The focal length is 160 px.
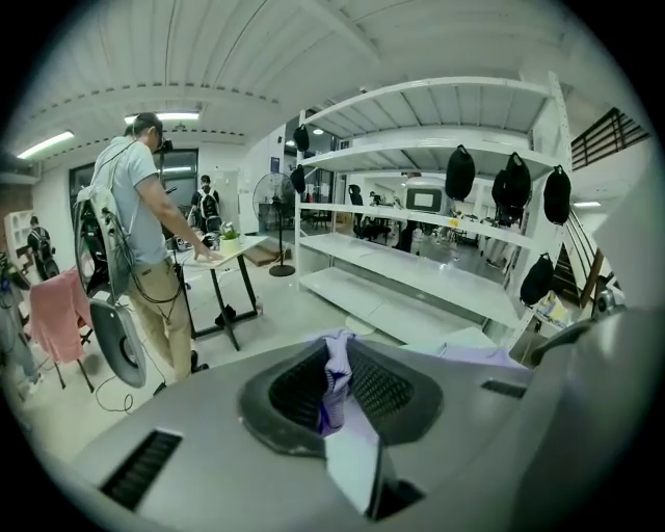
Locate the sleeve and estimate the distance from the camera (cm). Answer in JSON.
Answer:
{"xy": [336, 373], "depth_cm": 10.1}

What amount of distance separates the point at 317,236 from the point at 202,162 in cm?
353.1

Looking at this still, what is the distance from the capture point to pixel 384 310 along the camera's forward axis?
1.334 meters

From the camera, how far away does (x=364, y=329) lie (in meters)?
1.302

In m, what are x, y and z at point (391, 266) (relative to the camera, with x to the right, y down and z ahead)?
(0.422, 0.014, 1.089)

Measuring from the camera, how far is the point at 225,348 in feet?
3.263

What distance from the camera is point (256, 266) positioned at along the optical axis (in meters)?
2.495

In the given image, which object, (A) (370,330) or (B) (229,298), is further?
(B) (229,298)

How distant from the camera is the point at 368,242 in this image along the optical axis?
5.396 feet

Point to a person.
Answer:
(135, 238)

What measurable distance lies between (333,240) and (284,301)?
0.855 metres

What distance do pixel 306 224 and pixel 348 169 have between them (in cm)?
378.2

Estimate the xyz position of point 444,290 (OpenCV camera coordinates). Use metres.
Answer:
(0.663, 0.154, 0.811)

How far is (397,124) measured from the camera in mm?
1084

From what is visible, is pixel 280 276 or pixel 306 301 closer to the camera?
pixel 306 301

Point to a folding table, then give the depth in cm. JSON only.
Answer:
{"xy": [245, 246], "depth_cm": 96.1}

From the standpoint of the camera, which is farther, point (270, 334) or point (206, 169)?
point (206, 169)

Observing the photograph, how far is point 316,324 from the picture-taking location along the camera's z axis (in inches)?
53.71

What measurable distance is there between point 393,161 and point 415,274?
946 millimetres

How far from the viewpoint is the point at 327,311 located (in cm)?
155.3
